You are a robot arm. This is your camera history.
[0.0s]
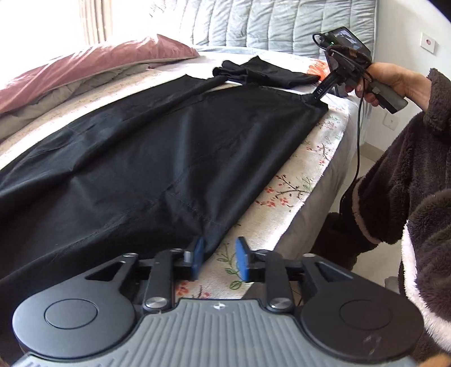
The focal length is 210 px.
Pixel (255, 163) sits 24.8 cm from the camera.
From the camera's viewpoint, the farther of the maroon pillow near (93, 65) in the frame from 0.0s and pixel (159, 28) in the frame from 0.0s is pixel (159, 28) in the frame from 0.0s.
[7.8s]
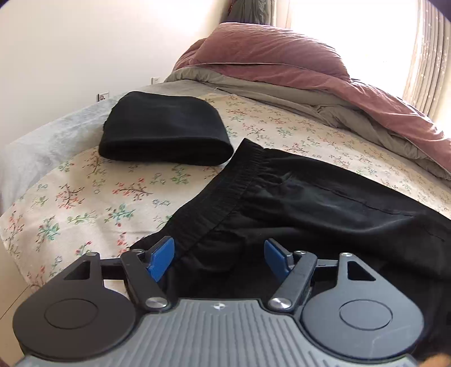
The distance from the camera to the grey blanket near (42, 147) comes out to 33.0 cm.
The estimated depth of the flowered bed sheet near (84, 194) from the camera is 27.8 cm.
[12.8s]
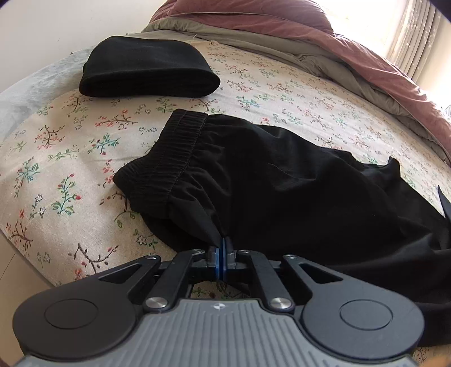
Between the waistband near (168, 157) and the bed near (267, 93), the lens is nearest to the waistband.
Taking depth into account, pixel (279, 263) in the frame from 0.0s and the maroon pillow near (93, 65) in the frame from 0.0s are 91.1 cm apart.
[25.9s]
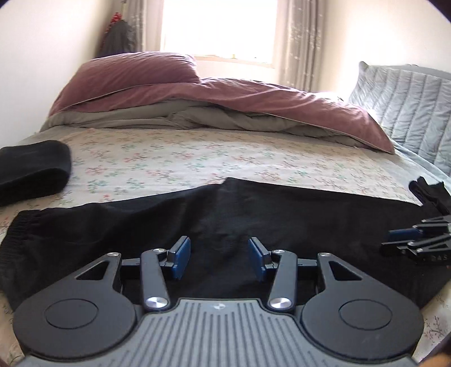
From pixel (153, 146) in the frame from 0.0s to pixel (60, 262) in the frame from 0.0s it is 20.0 cm.
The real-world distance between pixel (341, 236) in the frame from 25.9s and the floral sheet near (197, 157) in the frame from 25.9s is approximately 36.7 cm.
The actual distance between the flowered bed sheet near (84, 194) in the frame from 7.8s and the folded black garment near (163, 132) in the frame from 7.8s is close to 16.9 cm.
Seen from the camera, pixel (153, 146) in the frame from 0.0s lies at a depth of 28.8 cm.
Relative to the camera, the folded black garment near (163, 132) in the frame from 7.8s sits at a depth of 34.3 cm.
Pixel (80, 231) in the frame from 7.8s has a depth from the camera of 22.4 cm.
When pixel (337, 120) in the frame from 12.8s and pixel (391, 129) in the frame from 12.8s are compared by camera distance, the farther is pixel (391, 129) in the frame from 12.8s.
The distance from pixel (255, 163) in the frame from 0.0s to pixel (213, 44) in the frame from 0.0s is 123.2 cm.
